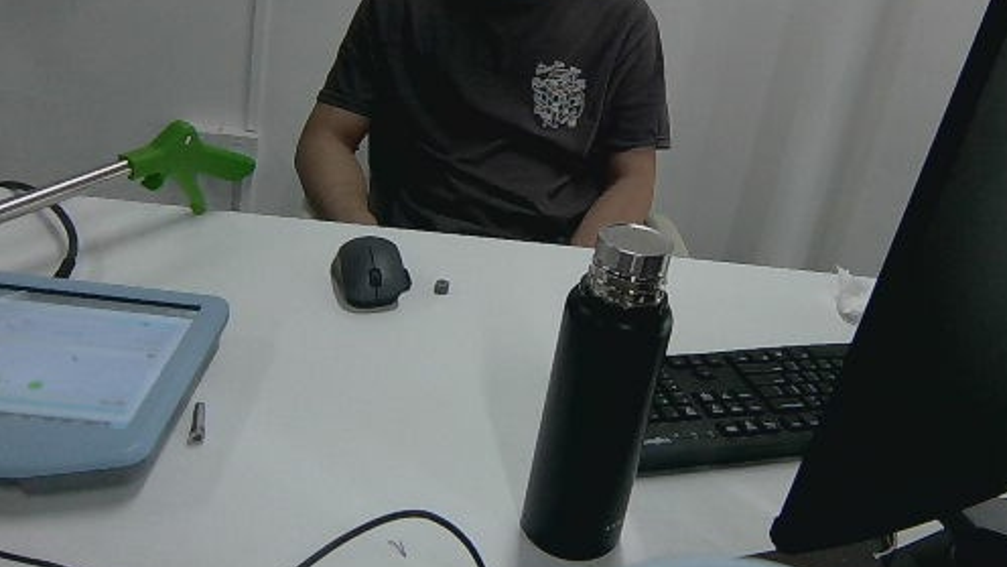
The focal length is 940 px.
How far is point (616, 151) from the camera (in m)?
1.423
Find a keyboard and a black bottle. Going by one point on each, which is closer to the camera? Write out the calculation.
Keyboard: at (748, 403), depth ≈ 81.9 cm
Black bottle: at (618, 320), depth ≈ 57.7 cm
Compare the depths: 57.7 < 81.9
Answer: black bottle
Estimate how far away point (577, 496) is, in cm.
61.2
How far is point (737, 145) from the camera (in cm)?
245.7
